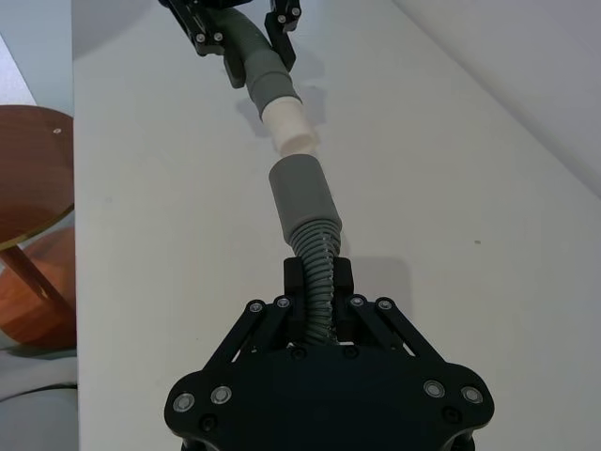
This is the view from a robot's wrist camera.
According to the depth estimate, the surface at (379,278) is 314 mm from the camera.
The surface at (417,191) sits 369 mm from the camera.
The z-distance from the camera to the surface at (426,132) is 424 mm.
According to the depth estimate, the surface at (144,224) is 314 mm from the camera.
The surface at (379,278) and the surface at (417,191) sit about 108 mm from each other.
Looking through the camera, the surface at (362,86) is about 474 mm away.
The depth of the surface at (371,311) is 147 mm.
